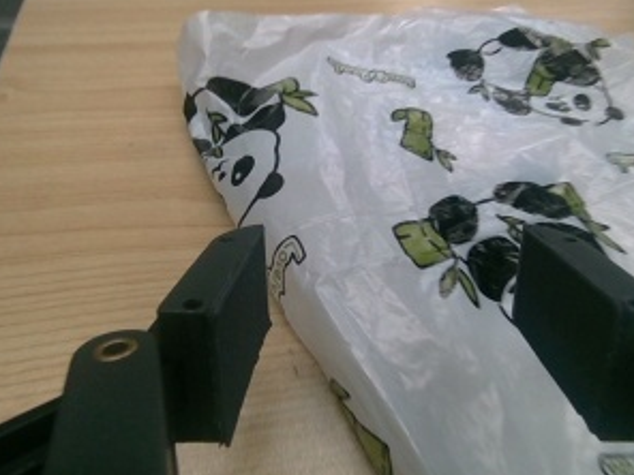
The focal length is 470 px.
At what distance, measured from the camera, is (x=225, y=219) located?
17.0 centimetres

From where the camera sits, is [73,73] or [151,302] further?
[73,73]

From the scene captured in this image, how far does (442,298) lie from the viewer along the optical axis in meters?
0.135

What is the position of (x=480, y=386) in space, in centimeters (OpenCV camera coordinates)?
(4.4, 4.0, 12.3)

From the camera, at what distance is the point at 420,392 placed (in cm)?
12.1

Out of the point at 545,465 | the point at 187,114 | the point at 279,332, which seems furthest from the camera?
the point at 187,114

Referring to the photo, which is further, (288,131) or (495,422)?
(288,131)

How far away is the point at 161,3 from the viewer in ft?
0.848

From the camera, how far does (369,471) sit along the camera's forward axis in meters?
0.122

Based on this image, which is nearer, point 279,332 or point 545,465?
point 545,465

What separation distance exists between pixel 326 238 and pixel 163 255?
5.7cm

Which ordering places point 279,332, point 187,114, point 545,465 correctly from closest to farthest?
point 545,465
point 279,332
point 187,114

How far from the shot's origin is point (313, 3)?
0.267 meters

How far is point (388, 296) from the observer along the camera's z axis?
5.32 inches

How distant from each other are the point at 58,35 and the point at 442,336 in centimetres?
23.1

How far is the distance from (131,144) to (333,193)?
0.299 feet

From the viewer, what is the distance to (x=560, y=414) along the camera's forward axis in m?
0.113

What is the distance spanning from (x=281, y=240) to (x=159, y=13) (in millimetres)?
177

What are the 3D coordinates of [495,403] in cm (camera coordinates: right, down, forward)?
(4.8, 4.4, 12.1)

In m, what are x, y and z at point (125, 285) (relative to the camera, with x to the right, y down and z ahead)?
(-0.061, 0.015, 0.153)

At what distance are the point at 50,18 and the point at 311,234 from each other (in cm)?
20.1

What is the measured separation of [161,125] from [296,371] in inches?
4.76

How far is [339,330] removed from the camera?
0.415 ft
